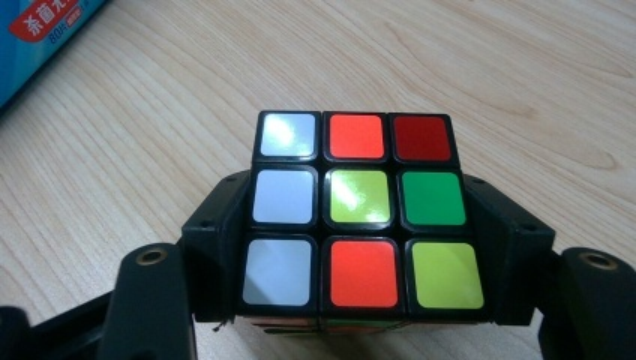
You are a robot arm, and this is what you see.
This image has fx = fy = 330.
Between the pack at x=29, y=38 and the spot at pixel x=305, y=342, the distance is one hundred ninety-five millimetres.
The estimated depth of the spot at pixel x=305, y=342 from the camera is one hundred sixteen millimetres.
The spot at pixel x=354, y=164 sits seventy-eight millimetres from the camera.
